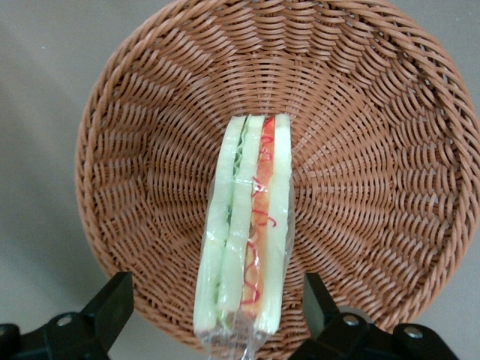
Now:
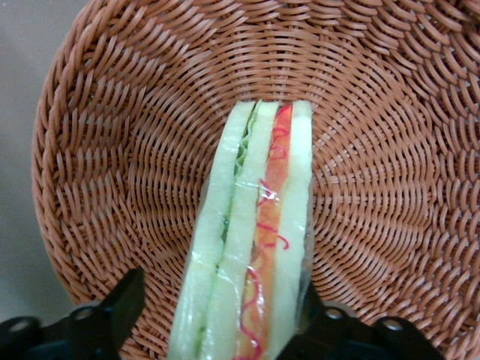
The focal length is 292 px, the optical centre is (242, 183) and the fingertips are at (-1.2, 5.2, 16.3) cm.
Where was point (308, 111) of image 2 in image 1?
[287, 122]
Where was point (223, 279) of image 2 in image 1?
[230, 249]
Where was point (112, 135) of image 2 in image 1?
[134, 147]
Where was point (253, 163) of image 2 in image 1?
[247, 165]
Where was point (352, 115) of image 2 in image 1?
[324, 122]
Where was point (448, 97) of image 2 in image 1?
[396, 105]
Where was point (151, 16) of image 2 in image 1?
[163, 55]
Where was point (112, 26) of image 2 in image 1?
[133, 65]
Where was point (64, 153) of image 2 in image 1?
[99, 163]
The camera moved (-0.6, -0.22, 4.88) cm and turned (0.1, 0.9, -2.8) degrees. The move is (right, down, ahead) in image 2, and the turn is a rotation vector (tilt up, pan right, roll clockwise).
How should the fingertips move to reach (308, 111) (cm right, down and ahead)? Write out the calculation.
Match in image 1: (287, 122)
Lens distortion: small
Without the rotation = (287, 122) rotated by (-0.1, -0.9, 2.8) degrees = (285, 125)
Shift in x = 285 - 308 = -23 px
Pixels from centre = 285 - 242 = 43 px
Depth = (focal length × move right - pixels from centre × move ahead) / shift = (292 × (-0.6) - 43 × 4.88) / (-23) = (-175.2 - 209.84) / (-23) = -385.04 / (-23) = 16.7 cm
Right of the camera = (x - centre x) × depth / focal length = (308 - 242) × 16.7 / 292 = 3.8 cm
Down from the camera = (y - centre y) × depth / focal length = (111 - 183) × 16.7 / 292 = -4.1 cm
Offset = (right, down, depth) - fingertips = (3.8, -4.1, 16.7) - (-1.2, 5.2, 16.3) = (5.0, -9.3, 0.4) cm
Between the fingers? no
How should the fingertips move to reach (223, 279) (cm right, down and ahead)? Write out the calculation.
Match in image 1: (230, 249)
Lens distortion: small
Without the rotation = (230, 249) rotated by (-0.1, -0.9, 2.8) degrees = (222, 249)
Shift in y = 249 - 279 = -30 px
Pixels from centre = 249 - 183 = 66 px
Depth = (focal length × move down - pixels from centre × move ahead) / shift = (292 × (-0.22) - 66 × 4.88) / (-30) = (-64.24 - 322.08) / (-30) = -386.32 / (-30) = 12.9 cm
Right of the camera = (x - centre x) × depth / focal length = (223 - 242) × 12.9 / 292 = -0.8 cm
Down from the camera = (y - centre y) × depth / focal length = (279 - 183) × 12.9 / 292 = 4.2 cm
Offset = (right, down, depth) - fingertips = (-0.8, 4.2, 12.9) - (-1.2, 5.2, 16.3) = (0.4, -1.0, -3.4) cm
Between the fingers? maybe
